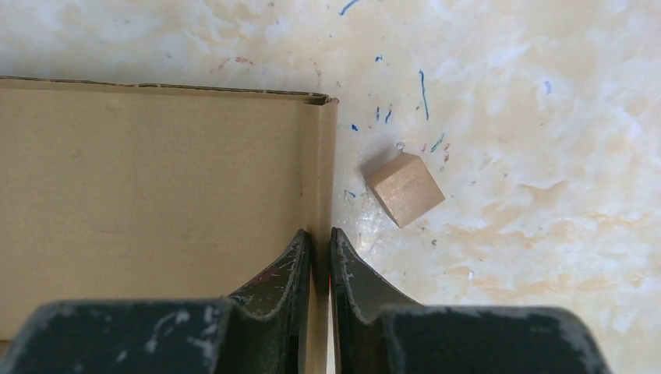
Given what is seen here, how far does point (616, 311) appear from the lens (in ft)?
0.662

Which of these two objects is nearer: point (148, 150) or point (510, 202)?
point (148, 150)

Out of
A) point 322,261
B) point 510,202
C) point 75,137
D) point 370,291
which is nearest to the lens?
point 370,291

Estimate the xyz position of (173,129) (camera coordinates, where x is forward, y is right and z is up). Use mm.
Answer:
(150, -70, 27)

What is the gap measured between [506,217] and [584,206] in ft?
0.151

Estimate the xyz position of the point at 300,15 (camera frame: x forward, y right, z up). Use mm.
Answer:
(158, -14, 82)

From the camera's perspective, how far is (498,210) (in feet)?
0.604

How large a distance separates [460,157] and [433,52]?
5.5 cm

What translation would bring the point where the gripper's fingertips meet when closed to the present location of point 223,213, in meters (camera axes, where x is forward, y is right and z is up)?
(0.011, -0.047, 0.009)

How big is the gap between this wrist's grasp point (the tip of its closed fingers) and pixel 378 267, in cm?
5.2

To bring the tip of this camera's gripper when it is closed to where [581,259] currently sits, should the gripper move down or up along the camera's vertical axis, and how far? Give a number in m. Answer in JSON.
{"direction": "down", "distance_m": 0.021}

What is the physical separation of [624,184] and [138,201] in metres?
0.257

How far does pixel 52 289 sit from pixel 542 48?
0.901ft

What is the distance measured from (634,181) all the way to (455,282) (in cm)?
11.5

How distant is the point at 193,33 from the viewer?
15.6cm

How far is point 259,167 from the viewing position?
156 millimetres

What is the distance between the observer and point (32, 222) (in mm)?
157

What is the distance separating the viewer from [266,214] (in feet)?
0.529

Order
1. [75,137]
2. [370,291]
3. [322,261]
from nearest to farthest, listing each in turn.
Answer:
[370,291] < [322,261] < [75,137]

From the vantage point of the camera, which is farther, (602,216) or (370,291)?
(602,216)

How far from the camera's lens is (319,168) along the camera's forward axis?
122mm

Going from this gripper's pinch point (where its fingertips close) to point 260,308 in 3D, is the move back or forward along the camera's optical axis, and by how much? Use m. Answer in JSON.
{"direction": "back", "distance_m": 0.079}

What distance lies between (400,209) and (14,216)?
180 mm

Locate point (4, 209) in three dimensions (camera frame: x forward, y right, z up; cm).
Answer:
(15.6, -15.3, -1.0)

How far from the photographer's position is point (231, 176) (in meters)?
0.156

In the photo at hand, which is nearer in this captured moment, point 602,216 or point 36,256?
point 36,256

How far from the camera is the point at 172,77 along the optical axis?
159 mm
